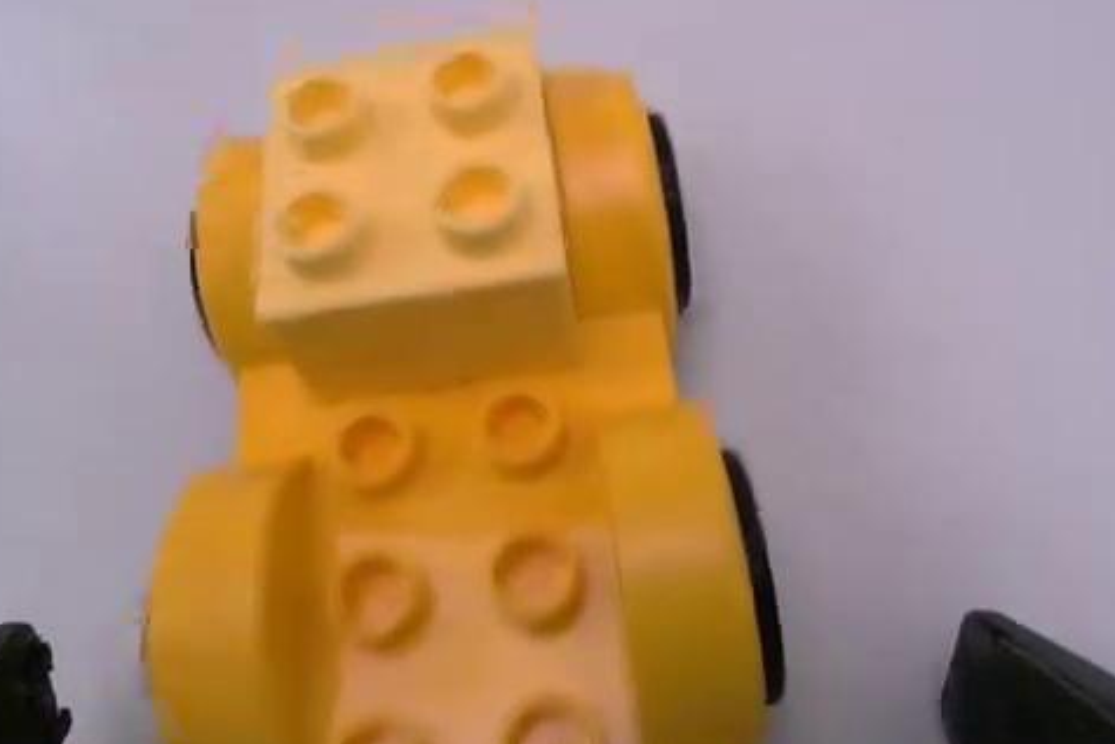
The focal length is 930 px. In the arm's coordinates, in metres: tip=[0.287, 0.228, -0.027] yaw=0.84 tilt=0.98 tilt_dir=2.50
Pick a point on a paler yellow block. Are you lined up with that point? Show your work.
Paler yellow block: at (421, 207)
Where the gripper would land, going straight down: (500, 672)
Offset right in the picture: about -0.003 m
Offset up in the picture: about 0.039 m
Picture right, in the arm's axes = (cos(yaw), sin(yaw)) = (cos(0.84), sin(0.84)) = (0.667, 0.745)
Picture up, in the arm's axes = (-sin(yaw), cos(yaw)) = (-0.745, 0.667)
Move = offset right * picture right + offset up * picture up = -0.003 * (0.667, 0.745) + 0.039 * (-0.745, 0.667) = (-0.031, 0.024) m
Goal = tip + move = (0.287, 0.228) + (-0.031, 0.024) = (0.256, 0.252) m
Length of the move = sqrt((-0.031)^2 + 0.024^2) = 0.039 m
Lined up (within 0.02 m)? 0.039 >= 0.02, so no
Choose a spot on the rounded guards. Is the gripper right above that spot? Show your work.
Rounded guards: at (681, 583)
Where the gripper would land, going straight down: (500, 672)
Offset right in the picture: about 0.019 m
Offset up in the picture: about 0.003 m
Picture right, in the arm's axes = (cos(yaw), sin(yaw)) = (cos(0.84), sin(0.84)) = (0.667, 0.745)
Picture up, in the arm's axes = (-sin(yaw), cos(yaw)) = (-0.745, 0.667)
Move = offset right * picture right + offset up * picture up = 0.019 * (0.667, 0.745) + 0.003 * (-0.745, 0.667) = (0.010, 0.016) m
Goal = tip + move = (0.287, 0.228) + (0.010, 0.016) = (0.297, 0.244) m
Length of the move = sqrt(0.010^2 + 0.016^2) = 0.019 m
Lined up (within 0.02 m)? 0.019 < 0.02, so yes
